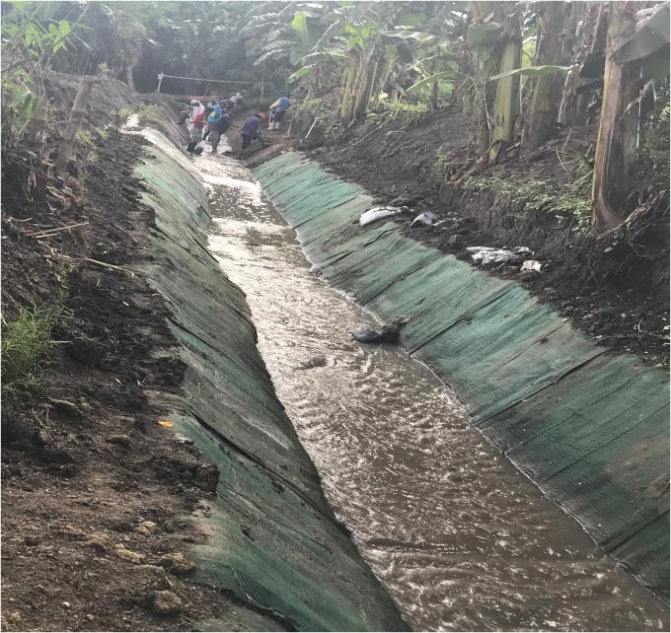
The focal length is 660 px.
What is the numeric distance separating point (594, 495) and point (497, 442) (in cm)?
104

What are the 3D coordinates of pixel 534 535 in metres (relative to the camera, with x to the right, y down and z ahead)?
(1.27, 1.40, 4.21)

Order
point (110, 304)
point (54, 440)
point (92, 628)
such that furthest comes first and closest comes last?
point (110, 304), point (54, 440), point (92, 628)

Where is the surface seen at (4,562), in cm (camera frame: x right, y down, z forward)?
(-111, 83, 222)

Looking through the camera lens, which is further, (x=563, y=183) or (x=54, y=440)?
(x=563, y=183)

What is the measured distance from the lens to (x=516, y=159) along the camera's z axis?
9766mm

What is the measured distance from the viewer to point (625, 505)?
4066 millimetres

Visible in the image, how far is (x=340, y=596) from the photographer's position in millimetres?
2963

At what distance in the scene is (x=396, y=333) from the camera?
723 centimetres

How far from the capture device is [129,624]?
211cm

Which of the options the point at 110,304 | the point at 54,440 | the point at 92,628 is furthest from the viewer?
the point at 110,304

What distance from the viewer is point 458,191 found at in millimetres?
9969

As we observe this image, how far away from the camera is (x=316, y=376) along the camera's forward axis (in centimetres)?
627

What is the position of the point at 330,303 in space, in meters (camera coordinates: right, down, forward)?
(-0.07, -0.17, 8.48)

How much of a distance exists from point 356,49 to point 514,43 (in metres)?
8.42

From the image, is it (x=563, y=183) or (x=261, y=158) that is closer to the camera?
(x=563, y=183)

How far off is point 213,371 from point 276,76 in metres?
28.4

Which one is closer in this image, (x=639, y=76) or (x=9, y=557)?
(x=9, y=557)

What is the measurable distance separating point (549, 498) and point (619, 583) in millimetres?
861

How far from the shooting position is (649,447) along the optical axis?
4168 mm

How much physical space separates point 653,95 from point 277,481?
5.16 m

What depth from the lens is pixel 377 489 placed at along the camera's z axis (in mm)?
4574

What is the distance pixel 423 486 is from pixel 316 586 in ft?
6.29
